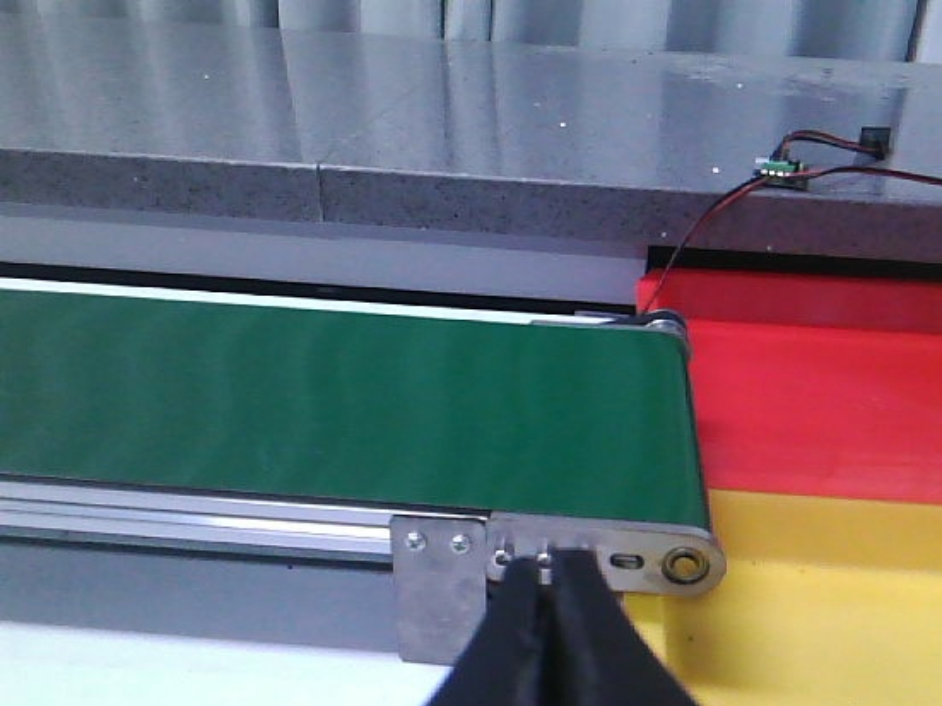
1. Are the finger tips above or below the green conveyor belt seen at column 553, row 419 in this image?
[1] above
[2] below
[2] below
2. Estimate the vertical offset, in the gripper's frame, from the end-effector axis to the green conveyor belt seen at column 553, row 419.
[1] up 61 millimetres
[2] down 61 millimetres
[2] down 61 millimetres
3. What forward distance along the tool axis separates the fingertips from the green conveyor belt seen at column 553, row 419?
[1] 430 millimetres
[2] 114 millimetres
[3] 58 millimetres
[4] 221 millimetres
[4] 221 millimetres
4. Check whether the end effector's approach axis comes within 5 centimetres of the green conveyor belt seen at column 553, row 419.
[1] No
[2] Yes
[1] No
